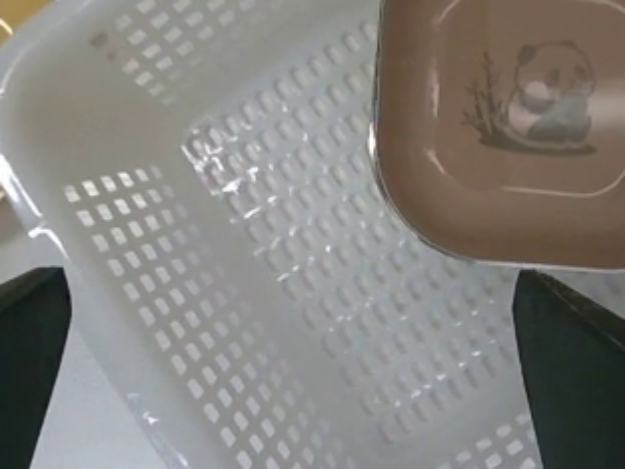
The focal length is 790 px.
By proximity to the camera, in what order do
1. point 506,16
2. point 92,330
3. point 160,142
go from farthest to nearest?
point 160,142, point 506,16, point 92,330

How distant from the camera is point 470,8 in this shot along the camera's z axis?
32.0 cm

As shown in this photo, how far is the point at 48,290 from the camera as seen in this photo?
0.141m

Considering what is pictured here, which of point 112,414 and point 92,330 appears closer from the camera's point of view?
point 92,330

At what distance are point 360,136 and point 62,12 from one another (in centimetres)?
14.6

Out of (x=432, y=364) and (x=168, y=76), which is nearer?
(x=168, y=76)

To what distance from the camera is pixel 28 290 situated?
0.133 metres

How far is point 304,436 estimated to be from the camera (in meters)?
0.321

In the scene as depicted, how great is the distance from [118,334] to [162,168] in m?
0.101

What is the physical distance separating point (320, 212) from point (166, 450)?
134 millimetres

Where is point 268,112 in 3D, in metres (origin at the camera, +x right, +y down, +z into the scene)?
(-0.020, -0.056, 0.356)

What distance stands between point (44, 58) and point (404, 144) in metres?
0.139

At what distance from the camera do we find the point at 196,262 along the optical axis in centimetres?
32.8

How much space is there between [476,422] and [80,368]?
18.4 cm

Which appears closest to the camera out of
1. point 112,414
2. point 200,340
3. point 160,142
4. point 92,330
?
point 92,330

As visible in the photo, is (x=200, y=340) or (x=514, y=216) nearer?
(x=200, y=340)

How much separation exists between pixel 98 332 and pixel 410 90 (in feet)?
0.501

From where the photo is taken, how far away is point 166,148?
1.150 ft

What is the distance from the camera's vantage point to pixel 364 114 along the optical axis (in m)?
0.354

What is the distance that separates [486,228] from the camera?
31.9 centimetres

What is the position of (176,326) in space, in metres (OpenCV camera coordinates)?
(-0.050, 0.033, 0.289)

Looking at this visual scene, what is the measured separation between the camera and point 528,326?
0.140 meters

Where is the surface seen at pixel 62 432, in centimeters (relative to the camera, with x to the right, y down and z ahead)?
(-11.8, 9.3, 37.5)
